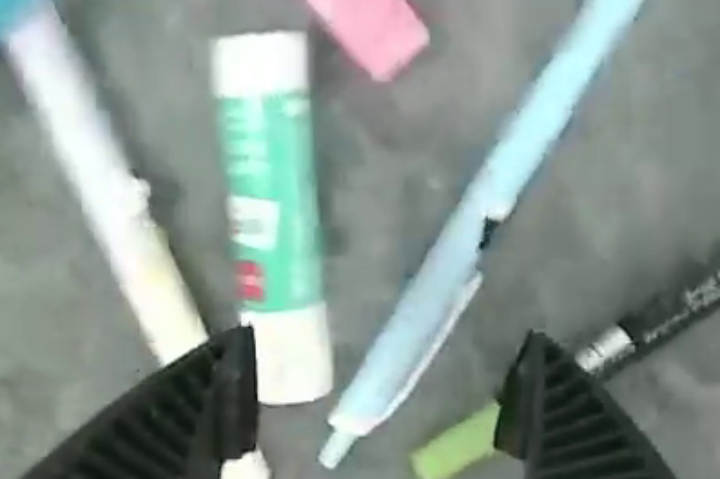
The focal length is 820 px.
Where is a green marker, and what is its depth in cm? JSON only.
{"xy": [677, 320], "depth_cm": 20.4}
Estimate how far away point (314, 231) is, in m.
0.19
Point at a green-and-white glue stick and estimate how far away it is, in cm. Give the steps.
Pixel: (271, 209)
Endpoints: (257, 30), (285, 405)
Size in the image = √((285 - 257)² + (405 - 30)²) = 376 px
Real size ≈ 8.4 cm
Depth = focal length × real size / size in the image = 820 × 8.4 / 376 = 18.3 cm
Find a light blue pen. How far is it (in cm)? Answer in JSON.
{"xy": [496, 209], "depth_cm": 19.8}
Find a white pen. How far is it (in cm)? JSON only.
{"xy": [106, 180], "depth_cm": 18.7}
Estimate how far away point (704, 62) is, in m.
0.20
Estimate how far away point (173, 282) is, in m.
0.19
